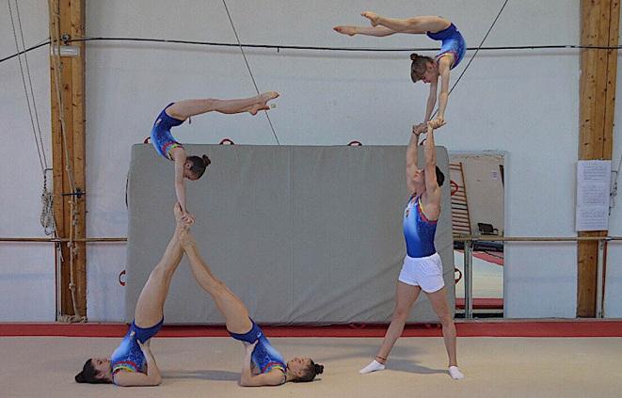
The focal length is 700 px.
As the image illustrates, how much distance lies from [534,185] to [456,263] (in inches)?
42.0

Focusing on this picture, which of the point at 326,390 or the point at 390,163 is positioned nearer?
the point at 326,390

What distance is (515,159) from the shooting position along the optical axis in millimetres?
6617

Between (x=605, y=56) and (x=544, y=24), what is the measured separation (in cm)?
64

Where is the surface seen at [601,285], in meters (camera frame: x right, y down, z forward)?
(2.76, 0.82, 6.61)

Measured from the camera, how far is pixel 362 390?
160 inches

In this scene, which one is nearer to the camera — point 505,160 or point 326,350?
point 326,350

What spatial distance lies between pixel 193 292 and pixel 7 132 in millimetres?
2379

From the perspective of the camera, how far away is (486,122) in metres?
6.62

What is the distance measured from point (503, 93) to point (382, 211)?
5.90 ft

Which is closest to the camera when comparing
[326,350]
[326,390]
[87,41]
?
[326,390]

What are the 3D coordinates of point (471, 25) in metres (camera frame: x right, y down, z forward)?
(1.54, -1.65, 6.65)

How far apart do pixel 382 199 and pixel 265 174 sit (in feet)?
3.35

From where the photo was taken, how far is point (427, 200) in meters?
4.36

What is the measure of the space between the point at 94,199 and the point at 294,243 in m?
2.00

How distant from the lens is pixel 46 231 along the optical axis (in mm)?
6395

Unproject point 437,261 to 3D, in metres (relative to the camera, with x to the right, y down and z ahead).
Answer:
(0.80, 0.39, 4.41)

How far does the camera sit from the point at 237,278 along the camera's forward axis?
19.2 feet

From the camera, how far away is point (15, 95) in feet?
21.1

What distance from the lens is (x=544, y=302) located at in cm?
668

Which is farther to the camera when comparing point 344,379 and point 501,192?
point 501,192

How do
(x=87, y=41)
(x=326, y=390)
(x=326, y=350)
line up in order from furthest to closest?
(x=87, y=41), (x=326, y=350), (x=326, y=390)

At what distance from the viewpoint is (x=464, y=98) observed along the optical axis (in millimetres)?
6629
